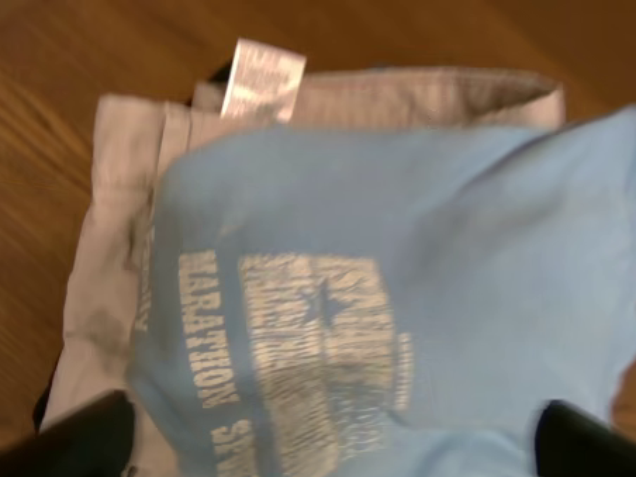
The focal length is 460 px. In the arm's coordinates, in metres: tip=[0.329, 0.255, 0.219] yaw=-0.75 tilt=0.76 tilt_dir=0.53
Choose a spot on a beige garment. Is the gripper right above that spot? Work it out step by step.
Beige garment: at (148, 131)
Where the gripper would land: (246, 390)
Error right in the image ≈ -0.062 m
Error up in the image ≈ 0.118 m
Image right, in the arm's axes = (cos(yaw), sin(yaw)) = (cos(-0.75), sin(-0.75)) = (0.732, -0.682)
Image up, in the arm's axes = (-sin(yaw), cos(yaw)) = (0.682, 0.732)
Move = error right × image right + error up × image up = -0.062 × (0.732, -0.682) + 0.118 × (0.682, 0.732) = (0.035, 0.129) m
Target = tip + move = (0.329, 0.255) + (0.035, 0.129) = (0.364, 0.384) m
Distance to move = √(0.035² + 0.129²) = 0.134 m
Lined up (within 0.02 m)? 0.134 ≥ 0.02, so no
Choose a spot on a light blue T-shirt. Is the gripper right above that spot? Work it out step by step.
Light blue T-shirt: at (501, 251)
Where the gripper would land: (246, 390)
Error right in the image ≈ 0.085 m
Error up in the image ≈ 0.059 m
Image right, in the arm's axes = (cos(yaw), sin(yaw)) = (cos(-0.75), sin(-0.75)) = (0.732, -0.682)
Image up, in the arm's axes = (-sin(yaw), cos(yaw)) = (0.682, 0.732)
Move = error right × image right + error up × image up = 0.085 × (0.732, -0.682) + 0.059 × (0.682, 0.732) = (0.102, -0.015) m
Target = tip + move = (0.329, 0.255) + (0.102, -0.015) = (0.431, 0.240) m
Distance to move = √(0.102² + (-0.015)²) = 0.103 m
Lined up (within 0.02 m)? 0.103 ≥ 0.02, so no
